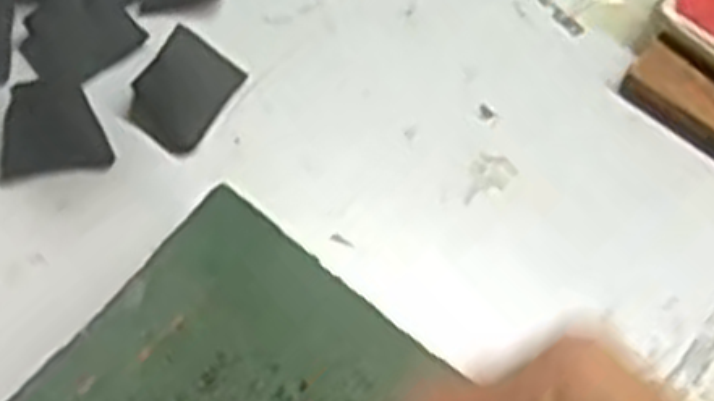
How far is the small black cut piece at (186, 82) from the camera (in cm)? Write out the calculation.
Opposite edges: (217, 50), (149, 136)
Real span: about 4.5 cm
Span in pixels = sqrt((217 - 149)^2 + (136 - 50)^2) = 110 px
Focal length: about 1210 px
Distance from the camera = focal length * real span / span in pixels = 1210 * 4.5 / 110 = 49.5 cm
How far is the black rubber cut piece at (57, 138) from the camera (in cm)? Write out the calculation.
Opposite edges: (0, 157), (115, 157)
Real span: about 4.6 cm
Span in pixels = 115 - 0 = 115 px
Distance from the camera = focal length * real span / span in pixels = 1210 * 4.6 / 115 = 48.4 cm
